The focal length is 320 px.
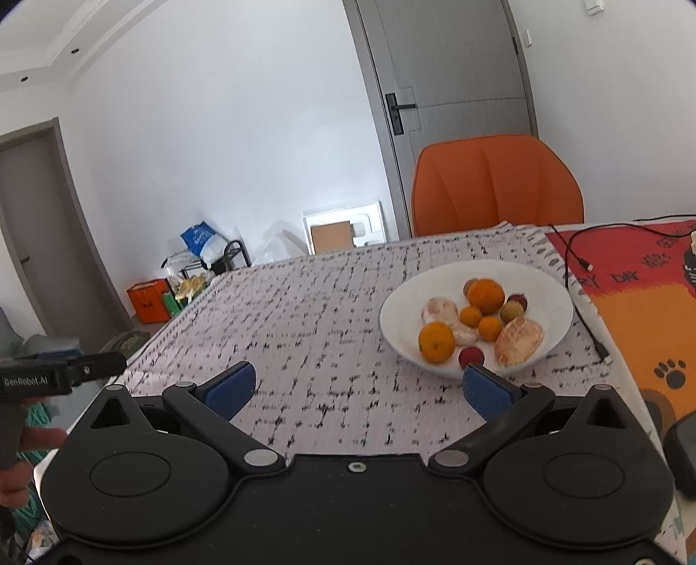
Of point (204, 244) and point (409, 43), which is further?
point (204, 244)

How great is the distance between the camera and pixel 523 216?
779 mm

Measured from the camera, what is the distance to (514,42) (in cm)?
120.8

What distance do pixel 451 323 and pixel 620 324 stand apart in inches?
8.09

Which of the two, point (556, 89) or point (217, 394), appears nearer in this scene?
point (217, 394)

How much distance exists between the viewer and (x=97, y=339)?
2059 mm

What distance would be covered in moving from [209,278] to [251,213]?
20.51 inches

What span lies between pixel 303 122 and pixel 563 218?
1453mm

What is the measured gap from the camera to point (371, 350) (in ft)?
1.16

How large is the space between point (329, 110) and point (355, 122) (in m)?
0.16

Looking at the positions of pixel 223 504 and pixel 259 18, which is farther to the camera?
pixel 259 18

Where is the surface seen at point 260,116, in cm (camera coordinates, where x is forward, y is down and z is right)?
(164.2, -99.3, -56.7)

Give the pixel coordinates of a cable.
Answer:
[579,257]

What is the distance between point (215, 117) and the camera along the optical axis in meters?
1.66

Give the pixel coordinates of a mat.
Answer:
[644, 304]

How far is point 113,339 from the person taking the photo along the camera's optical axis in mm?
2219

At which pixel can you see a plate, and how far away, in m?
(548, 300), 0.308 m

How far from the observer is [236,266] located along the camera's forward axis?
2.05 m

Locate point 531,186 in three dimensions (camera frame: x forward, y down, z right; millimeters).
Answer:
(751, -270, 464)

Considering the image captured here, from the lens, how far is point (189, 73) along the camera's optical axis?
1.52m
